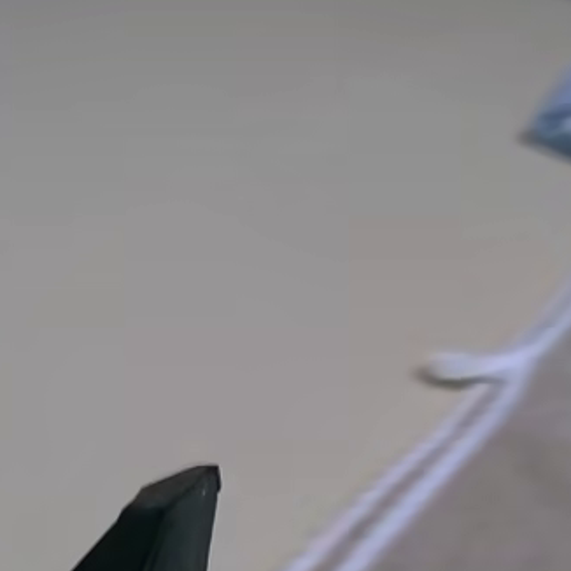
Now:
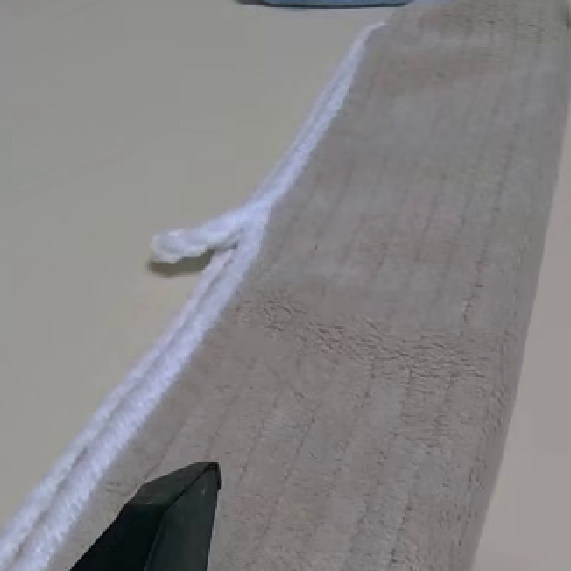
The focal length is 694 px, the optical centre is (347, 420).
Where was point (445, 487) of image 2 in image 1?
out of view
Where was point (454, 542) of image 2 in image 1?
out of view
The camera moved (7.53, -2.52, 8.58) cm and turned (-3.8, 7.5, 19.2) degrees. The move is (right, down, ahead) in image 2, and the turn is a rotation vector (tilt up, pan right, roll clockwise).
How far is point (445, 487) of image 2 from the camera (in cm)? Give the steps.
Same point in image 1: out of view, so can't triangulate
Depth by eye ≈ 19.2 cm
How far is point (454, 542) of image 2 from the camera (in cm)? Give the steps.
Same point in image 1: out of view, so can't triangulate
Depth by eye ≈ 18.5 cm
